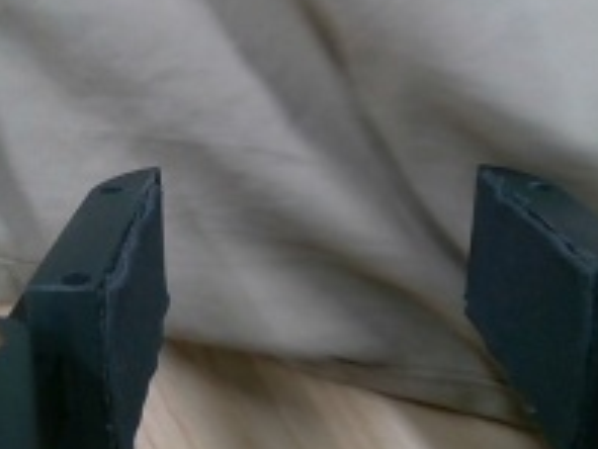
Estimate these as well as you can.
How far off is the surface at (302, 438) from the surface at (459, 62)? [centimeters] Number only. 8.5
How far off is the surface at (98, 95) from the surface at (387, 165)? [centimeters] Number only. 7.7
How far off is the surface at (417, 131) from the surface at (40, 22)? [centimeters] Number only. 10.4
the depth at the surface at (387, 165)? [centimeters] Number only. 14.7
Of the two, the surface at (40, 22) and the surface at (459, 19), which is closest to the camera? surface at (459, 19)
In this picture, how far from the camera is the surface at (459, 62)? [centimeters] Number only. 14.0
Depth to the surface at (302, 438), please. [centimeters] Number only. 13.8
Camera-to-surface at (98, 95) range? [centimeters] Number only. 16.7
